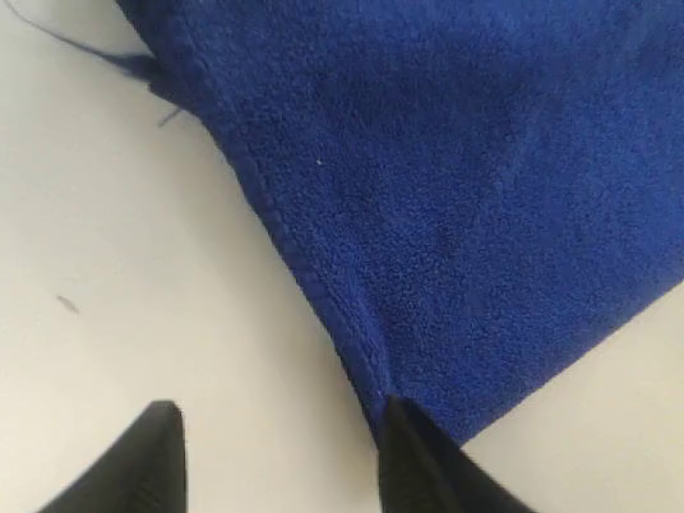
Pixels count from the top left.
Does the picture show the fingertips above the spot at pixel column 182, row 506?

Yes.

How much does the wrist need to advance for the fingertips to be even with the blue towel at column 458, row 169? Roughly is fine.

4 inches.

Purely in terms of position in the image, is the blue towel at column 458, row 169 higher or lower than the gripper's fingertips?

Higher.

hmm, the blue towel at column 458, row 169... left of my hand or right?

Right.

